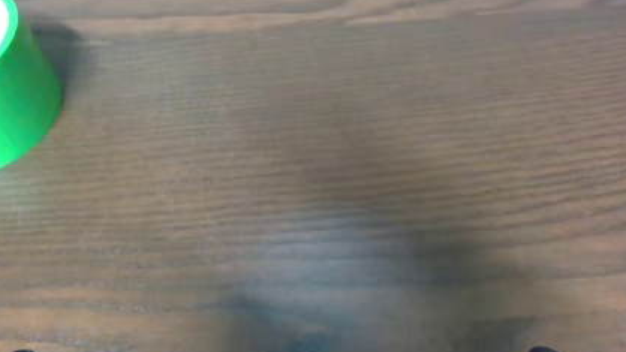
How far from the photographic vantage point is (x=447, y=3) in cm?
30.3

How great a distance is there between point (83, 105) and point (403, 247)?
0.593 ft

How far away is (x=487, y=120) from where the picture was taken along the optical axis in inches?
9.88

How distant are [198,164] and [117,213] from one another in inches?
1.74

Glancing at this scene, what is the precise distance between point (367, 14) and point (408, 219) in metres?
0.14

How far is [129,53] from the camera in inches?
10.90

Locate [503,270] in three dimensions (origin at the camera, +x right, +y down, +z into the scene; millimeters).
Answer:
(79, 39, 205)

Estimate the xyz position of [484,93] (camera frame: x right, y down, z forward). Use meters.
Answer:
(0.088, -0.042, 0.262)

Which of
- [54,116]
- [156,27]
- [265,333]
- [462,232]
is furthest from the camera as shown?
[156,27]

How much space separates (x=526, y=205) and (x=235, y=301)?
13.5 centimetres

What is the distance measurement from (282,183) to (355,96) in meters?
0.07

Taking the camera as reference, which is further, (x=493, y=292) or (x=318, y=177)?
(x=318, y=177)

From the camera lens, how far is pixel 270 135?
244 mm

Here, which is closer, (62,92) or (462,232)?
(462,232)

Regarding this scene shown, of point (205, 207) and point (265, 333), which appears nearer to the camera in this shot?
point (265, 333)

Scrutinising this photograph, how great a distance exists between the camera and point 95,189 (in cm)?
22.4

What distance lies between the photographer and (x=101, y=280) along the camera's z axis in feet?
0.65

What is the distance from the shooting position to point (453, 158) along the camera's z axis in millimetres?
238

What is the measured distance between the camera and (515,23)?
29.3cm

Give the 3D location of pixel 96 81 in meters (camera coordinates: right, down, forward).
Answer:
(-0.120, -0.052, 0.264)

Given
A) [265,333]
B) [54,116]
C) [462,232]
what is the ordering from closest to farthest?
[265,333] → [462,232] → [54,116]

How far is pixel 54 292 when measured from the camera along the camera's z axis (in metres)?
0.19

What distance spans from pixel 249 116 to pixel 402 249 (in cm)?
10.3
